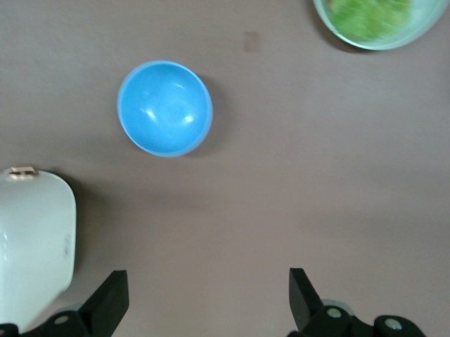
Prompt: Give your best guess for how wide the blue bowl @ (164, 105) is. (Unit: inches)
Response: 5.4 inches

